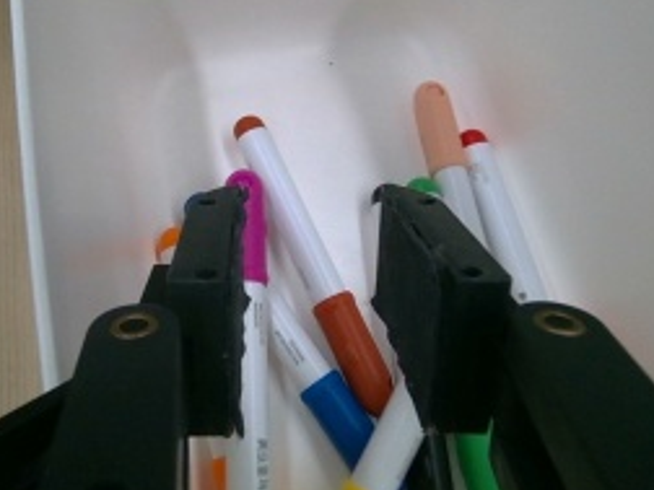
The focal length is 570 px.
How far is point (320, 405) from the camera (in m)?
0.20
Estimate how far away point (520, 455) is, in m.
0.07
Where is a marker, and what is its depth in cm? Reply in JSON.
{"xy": [338, 317], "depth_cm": 21.2}
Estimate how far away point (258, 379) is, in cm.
19.5
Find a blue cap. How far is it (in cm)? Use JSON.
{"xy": [328, 397], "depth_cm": 19.9}
